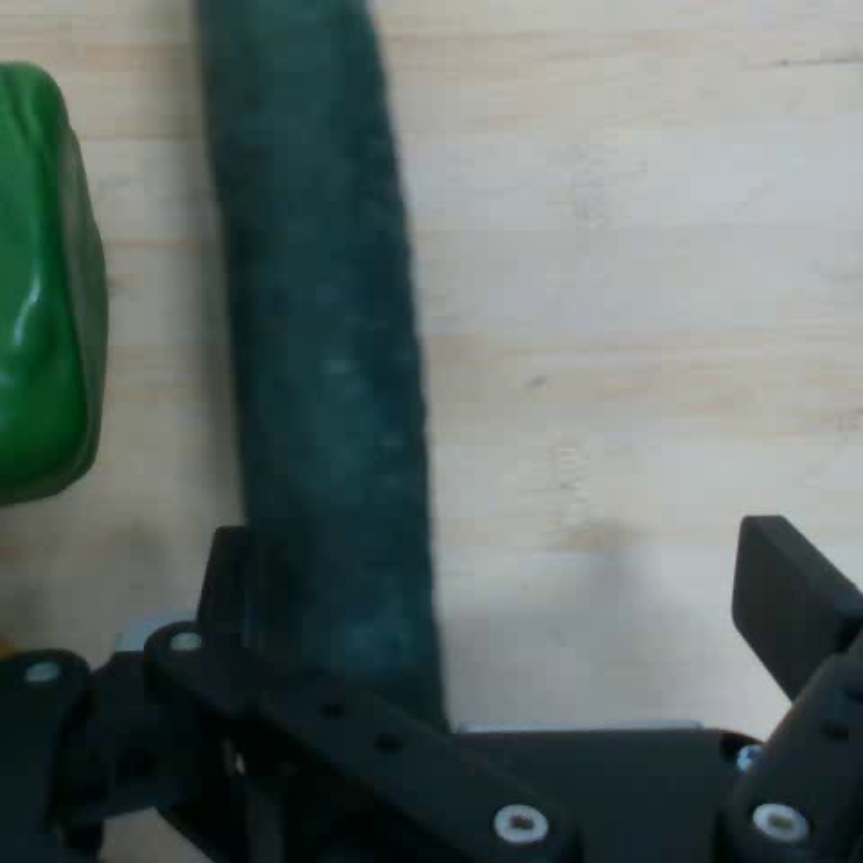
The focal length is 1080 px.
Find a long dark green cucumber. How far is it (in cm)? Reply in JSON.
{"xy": [326, 351], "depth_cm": 20.7}
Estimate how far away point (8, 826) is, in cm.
10.0
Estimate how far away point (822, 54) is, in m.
0.25
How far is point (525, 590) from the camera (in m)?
0.23
